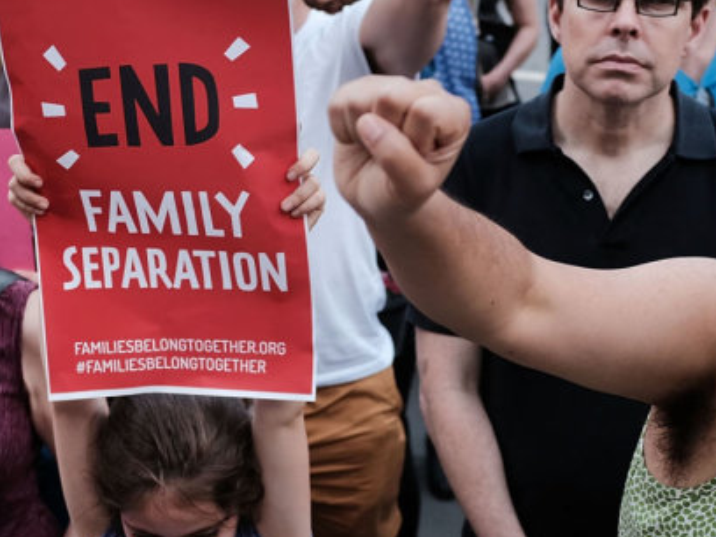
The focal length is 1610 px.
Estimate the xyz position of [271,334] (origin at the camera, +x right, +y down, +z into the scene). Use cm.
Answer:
(-15, 11, 272)

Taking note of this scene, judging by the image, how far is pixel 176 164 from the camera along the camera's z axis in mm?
2706

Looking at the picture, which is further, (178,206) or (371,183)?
(178,206)

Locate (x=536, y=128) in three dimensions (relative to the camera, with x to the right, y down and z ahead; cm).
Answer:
(34, -26, 305)

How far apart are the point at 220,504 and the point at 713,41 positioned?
2.08 m

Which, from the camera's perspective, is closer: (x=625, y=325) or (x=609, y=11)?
(x=625, y=325)

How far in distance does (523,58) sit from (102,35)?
160 inches

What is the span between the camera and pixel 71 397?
2.73 meters

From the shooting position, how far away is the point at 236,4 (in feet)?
8.63

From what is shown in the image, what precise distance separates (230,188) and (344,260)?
0.91 meters

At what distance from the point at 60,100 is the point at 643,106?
108 cm

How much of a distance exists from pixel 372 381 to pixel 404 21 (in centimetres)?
86

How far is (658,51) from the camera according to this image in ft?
9.72

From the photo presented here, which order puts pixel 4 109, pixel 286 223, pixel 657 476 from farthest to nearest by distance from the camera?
1. pixel 4 109
2. pixel 286 223
3. pixel 657 476

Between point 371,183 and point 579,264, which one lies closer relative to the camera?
point 371,183

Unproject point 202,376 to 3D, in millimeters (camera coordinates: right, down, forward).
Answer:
(-267, 186, 2760)

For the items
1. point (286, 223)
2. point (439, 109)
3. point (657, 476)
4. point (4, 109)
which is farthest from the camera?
point (4, 109)

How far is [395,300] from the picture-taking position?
186 inches

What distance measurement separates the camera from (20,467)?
116 inches

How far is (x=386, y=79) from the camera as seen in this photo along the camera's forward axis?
5.14 ft

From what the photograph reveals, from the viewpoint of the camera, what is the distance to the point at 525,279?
167cm

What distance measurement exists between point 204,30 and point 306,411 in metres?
1.20

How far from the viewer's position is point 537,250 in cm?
298
